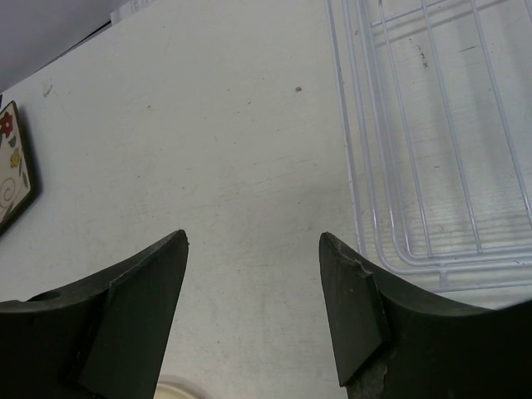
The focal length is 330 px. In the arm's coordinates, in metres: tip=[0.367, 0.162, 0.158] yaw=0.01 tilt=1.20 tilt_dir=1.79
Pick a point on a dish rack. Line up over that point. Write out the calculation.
Dish rack: at (435, 74)
Going straight down, the gripper lands at: (340, 263)
Error right in the picture ≈ 0.088 m
Error up in the picture ≈ 0.148 m
Picture right, in the arm's axes = (cos(yaw), sin(yaw)) = (cos(0.01), sin(0.01)) = (1.000, 0.010)
Picture up, in the arm's axes = (-sin(yaw), cos(yaw)) = (-0.010, 1.000)
Move = error right * picture right + error up * picture up = 0.088 * (1.000, 0.010) + 0.148 * (-0.010, 1.000) = (0.087, 0.149) m
Goal = tip + move = (0.367, 0.162) + (0.087, 0.149) = (0.454, 0.311) m
Length of the move = sqrt(0.087^2 + 0.149^2) = 0.173 m
Lined up before moving (within 0.02 m)? 0.173 >= 0.02, so no
